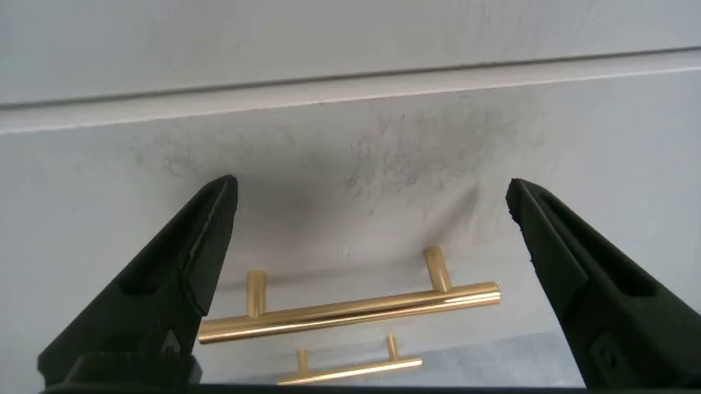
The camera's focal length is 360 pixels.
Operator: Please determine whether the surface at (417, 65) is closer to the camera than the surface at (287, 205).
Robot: yes
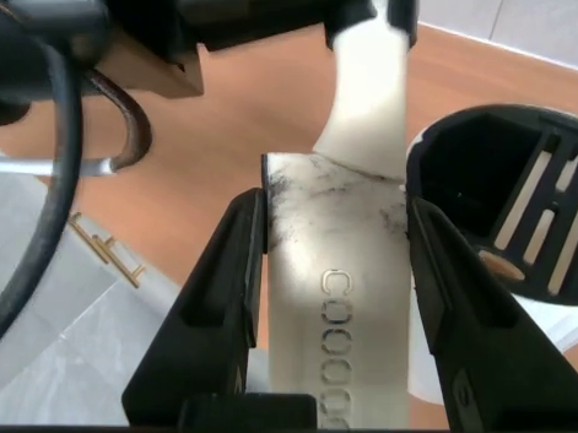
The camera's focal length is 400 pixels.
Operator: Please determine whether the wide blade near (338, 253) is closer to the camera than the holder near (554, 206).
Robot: yes
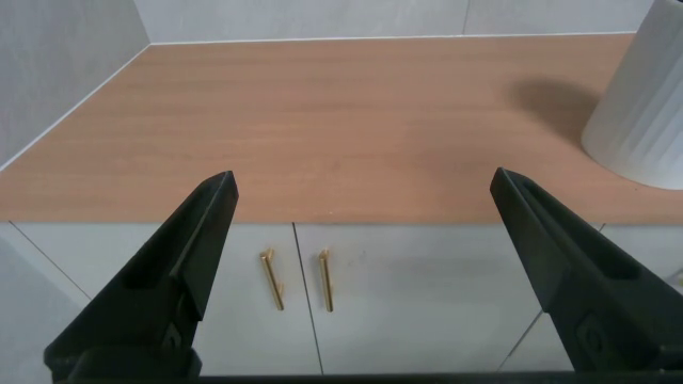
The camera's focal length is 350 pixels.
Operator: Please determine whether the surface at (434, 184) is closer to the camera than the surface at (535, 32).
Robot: yes
